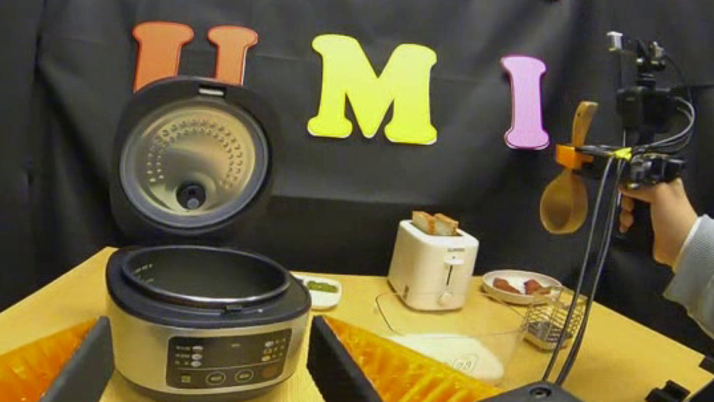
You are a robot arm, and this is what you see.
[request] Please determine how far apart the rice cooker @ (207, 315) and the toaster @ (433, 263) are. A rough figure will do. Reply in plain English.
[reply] The actual distance between the rice cooker @ (207, 315) and the toaster @ (433, 263) is close to 47 centimeters.
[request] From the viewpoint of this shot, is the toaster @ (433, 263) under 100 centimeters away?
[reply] Yes
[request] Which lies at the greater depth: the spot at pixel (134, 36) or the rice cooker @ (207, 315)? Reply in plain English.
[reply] Of the spot at pixel (134, 36) and the rice cooker @ (207, 315), the more distant from the viewpoint is the spot at pixel (134, 36).
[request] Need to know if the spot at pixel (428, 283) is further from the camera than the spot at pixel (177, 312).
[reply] Yes
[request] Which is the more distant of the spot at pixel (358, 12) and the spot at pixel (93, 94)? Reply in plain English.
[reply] Of the spot at pixel (358, 12) and the spot at pixel (93, 94), the one sitting further away is the spot at pixel (358, 12).
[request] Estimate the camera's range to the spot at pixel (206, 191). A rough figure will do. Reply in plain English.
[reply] In camera coordinates, the spot at pixel (206, 191) has a depth of 55 centimeters.
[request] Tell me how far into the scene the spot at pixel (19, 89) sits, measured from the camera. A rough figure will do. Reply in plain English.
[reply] The distance between the camera and the spot at pixel (19, 89) comes out to 73 centimeters.
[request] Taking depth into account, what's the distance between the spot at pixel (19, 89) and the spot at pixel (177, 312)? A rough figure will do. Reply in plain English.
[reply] distance from the spot at pixel (19, 89) to the spot at pixel (177, 312) is roughly 83 centimeters
